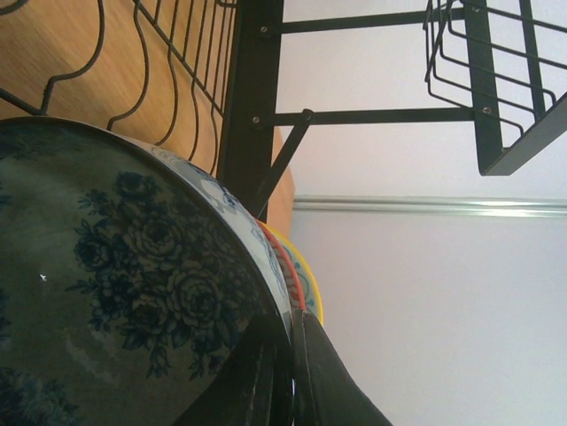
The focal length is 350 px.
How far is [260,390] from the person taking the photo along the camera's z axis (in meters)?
0.060

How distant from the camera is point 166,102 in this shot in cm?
22.3

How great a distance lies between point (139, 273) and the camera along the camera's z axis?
12.6 centimetres

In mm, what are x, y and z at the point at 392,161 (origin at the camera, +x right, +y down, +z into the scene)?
(212, -93, 658)

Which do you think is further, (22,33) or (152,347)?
(22,33)

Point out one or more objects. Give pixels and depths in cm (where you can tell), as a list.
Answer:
- yellow-rimmed bowl [312,286]: 19.1 cm
- blue-white floral bowl [133,266]: 12.6 cm
- red-rimmed bowl [285,263]

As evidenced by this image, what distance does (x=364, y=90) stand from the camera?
524mm

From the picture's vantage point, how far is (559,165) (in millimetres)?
603

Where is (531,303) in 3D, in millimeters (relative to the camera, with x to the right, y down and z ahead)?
(460, 170, 633)

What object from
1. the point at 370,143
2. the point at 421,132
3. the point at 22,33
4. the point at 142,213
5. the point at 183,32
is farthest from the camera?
the point at 370,143

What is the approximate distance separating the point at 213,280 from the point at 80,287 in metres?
0.050

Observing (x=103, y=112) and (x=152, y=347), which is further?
(x=103, y=112)

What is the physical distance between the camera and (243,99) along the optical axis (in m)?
0.317

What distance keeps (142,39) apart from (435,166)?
1.936 feet

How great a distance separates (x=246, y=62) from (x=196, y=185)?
11.00 inches

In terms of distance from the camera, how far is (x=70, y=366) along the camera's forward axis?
0.122 m

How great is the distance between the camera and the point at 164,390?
124 mm

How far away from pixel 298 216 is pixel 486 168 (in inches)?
22.55
